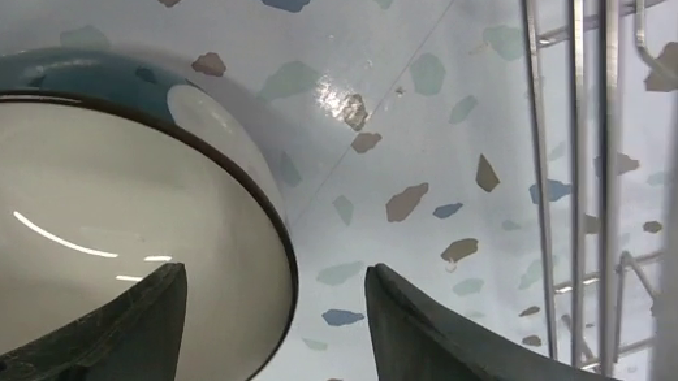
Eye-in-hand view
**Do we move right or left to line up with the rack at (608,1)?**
Right.

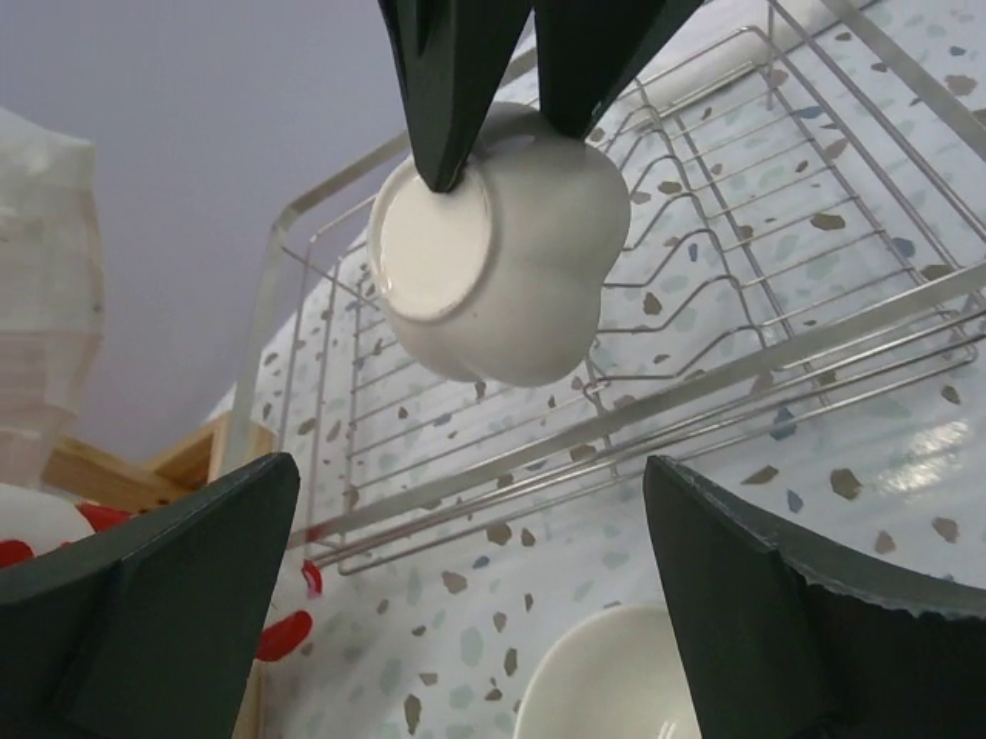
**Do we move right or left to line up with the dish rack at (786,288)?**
Right.

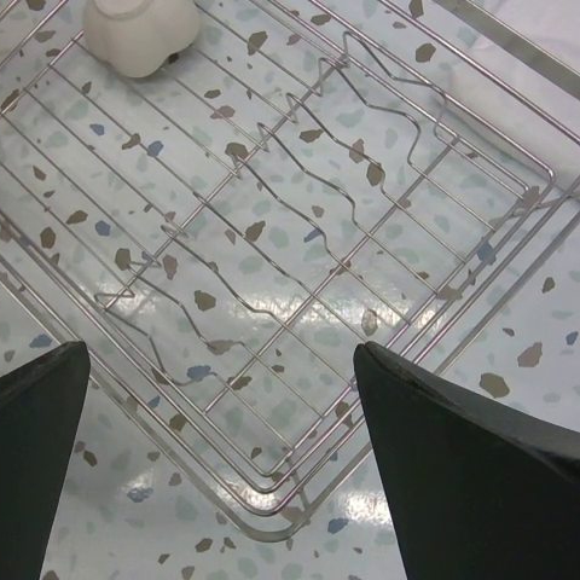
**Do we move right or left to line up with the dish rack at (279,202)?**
Right.

